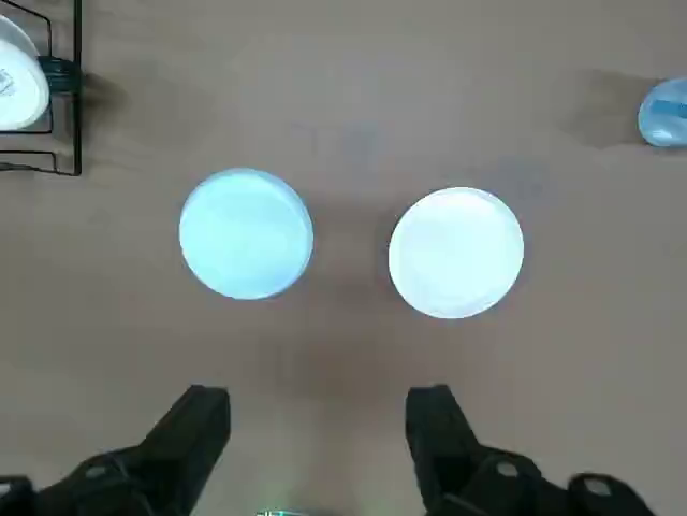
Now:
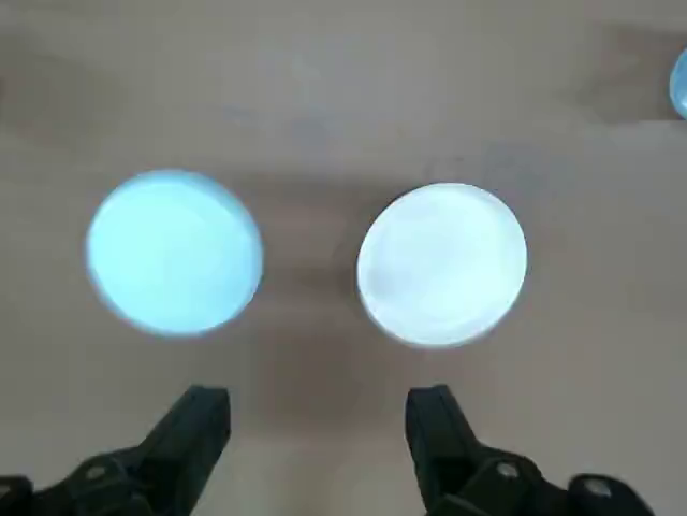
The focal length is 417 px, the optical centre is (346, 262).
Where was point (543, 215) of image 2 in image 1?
[538, 216]
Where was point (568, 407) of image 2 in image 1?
[556, 380]
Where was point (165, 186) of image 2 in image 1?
[243, 181]
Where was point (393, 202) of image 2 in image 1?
[417, 202]
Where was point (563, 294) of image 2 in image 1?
[553, 282]
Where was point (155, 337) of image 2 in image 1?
[220, 302]
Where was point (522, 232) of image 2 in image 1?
[519, 228]
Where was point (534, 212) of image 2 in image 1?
[530, 213]
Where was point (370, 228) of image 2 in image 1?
[398, 223]
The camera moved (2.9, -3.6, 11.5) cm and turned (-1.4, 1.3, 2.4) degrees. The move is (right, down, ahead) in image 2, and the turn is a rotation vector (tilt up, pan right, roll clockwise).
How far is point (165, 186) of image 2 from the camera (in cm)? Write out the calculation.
In image 1: (243, 181)
Lens distortion: small
With the camera's turn undone = (243, 181) rotated by (1.4, -1.3, -2.4) degrees = (229, 174)
Disparity in x = 229 − 165 = 64 px
Pixels from centre = 229 − 346 = -117 px
Depth = (focal length × move right − pixels from centre × move ahead) / disparity = (417 × 2.9 − (-117) × 11.5) / 64 = (1209.3 − (-1345.5)) / 64 = 2554.8 / 64 = 39.9 cm
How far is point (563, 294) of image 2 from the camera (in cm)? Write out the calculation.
In image 1: (553, 282)
Lens distortion: small
With the camera's turn undone = (553, 282) rotated by (1.4, -1.3, -2.4) degrees = (542, 263)
Disparity in y = 263 − 294 = -31 px
Pixels from centre = 263 − 262 = 1 px
Depth = (focal length × move down − pixels from centre × move ahead) / disparity = (417 × (-3.6) − 1 × 11.5) / (-31) = (-1501.2 − 11.5) / (-31) = -1512.7 / (-31) = 48.8 cm
